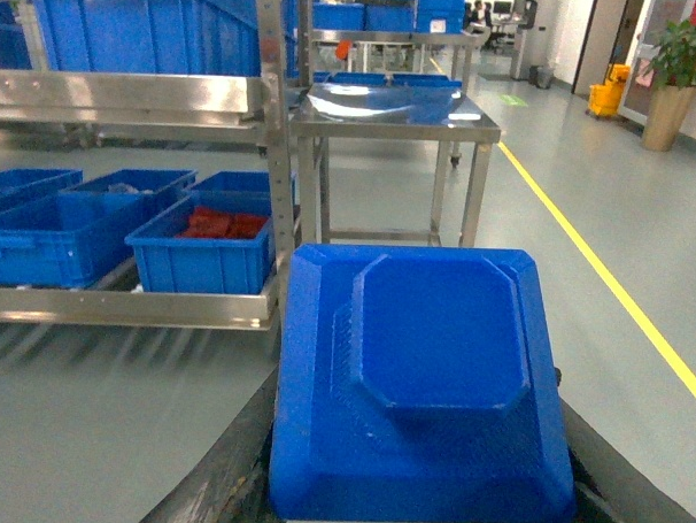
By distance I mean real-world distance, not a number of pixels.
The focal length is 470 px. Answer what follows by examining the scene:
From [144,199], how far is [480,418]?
1.67m

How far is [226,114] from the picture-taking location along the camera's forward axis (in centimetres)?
100.0

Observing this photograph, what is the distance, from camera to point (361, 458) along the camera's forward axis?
6.2 cm

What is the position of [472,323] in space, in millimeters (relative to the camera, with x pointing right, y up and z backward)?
(18, -9, -68)

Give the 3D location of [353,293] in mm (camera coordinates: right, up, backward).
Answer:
(1, -5, -70)

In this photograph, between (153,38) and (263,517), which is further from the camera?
(153,38)

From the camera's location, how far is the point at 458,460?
6.2 centimetres

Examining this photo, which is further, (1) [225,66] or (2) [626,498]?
(1) [225,66]

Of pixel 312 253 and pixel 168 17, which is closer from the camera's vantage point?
pixel 312 253

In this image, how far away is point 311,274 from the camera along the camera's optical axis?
0.243 ft

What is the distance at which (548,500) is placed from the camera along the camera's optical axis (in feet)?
0.21

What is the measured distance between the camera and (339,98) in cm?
148.1

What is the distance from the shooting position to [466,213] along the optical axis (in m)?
1.30

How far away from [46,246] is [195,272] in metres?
0.40

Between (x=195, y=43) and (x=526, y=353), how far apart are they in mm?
1036

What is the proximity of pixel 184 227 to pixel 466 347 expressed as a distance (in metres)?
1.56

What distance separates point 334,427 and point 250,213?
1.59 meters

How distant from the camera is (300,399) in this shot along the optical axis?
69 mm

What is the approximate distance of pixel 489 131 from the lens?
1182mm

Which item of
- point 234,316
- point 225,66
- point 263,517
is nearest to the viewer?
point 263,517

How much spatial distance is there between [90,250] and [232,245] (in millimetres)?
428

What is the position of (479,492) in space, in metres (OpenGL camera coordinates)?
(0.018, -0.032, -0.062)

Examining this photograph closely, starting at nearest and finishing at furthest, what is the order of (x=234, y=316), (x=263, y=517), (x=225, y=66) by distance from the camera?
(x=263, y=517), (x=225, y=66), (x=234, y=316)
